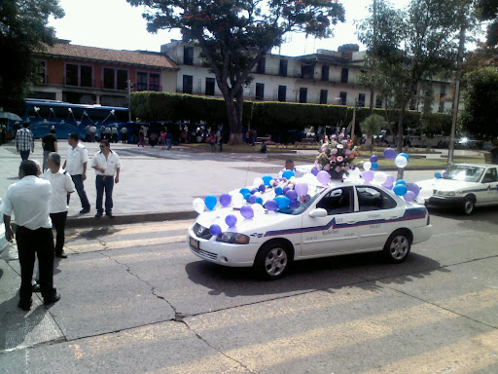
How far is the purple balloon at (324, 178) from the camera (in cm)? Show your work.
Endpoints: (323, 170), (323, 186)
True span: about 24.4 cm
Span in pixels = 186 - 170 = 16 px
Focal length: about 450 px
Depth = focal length * true span / span in pixels = 450 * 24.4 / 16 = 686.2 cm
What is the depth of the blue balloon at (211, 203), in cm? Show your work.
Endpoints: (210, 194), (210, 210)
True span: about 25.5 cm
Span in pixels = 210 - 194 = 16 px
Depth = focal length * true span / span in pixels = 450 * 25.5 / 16 = 717.2 cm
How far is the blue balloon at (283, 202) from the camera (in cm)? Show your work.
Endpoints: (274, 200), (290, 200)
True span: about 23.9 cm
Span in pixels = 290 - 274 = 16 px
Depth = focal length * true span / span in pixels = 450 * 23.9 / 16 = 672.2 cm
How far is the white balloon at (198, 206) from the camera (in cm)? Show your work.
Endpoints: (199, 197), (199, 214)
True span: about 26.9 cm
Span in pixels = 214 - 197 = 17 px
Depth = focal length * true span / span in pixels = 450 * 26.9 / 17 = 712.1 cm
